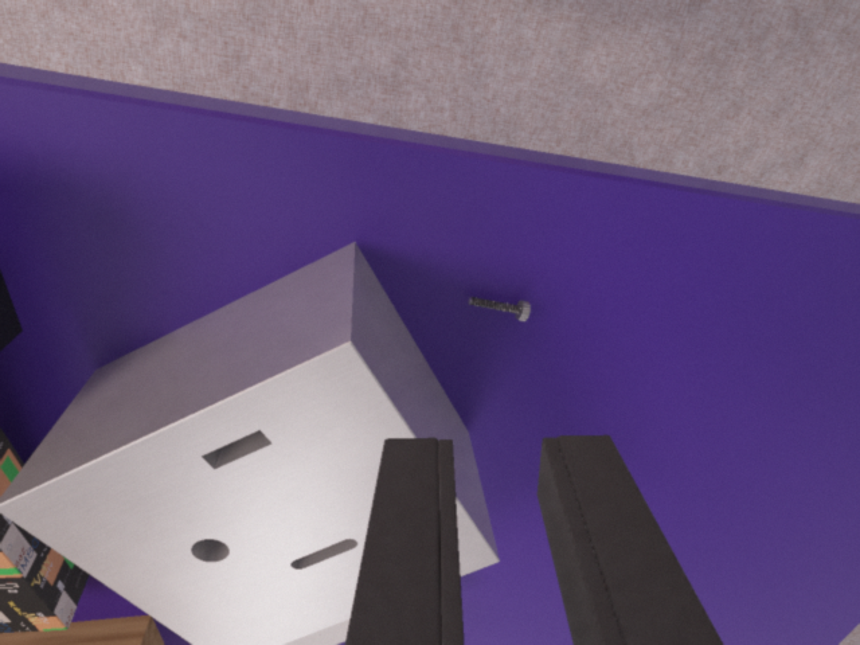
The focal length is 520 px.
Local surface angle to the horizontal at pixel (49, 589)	90 deg
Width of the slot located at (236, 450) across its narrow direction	0.3 inches
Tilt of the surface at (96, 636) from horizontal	90 deg
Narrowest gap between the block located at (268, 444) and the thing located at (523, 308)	1.3 inches
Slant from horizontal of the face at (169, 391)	90 deg
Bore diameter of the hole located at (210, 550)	0.6 inches
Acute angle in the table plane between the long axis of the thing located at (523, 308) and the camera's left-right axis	15 deg
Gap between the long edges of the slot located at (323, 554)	0.3 inches
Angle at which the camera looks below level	59 deg
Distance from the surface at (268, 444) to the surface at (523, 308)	5.0 inches
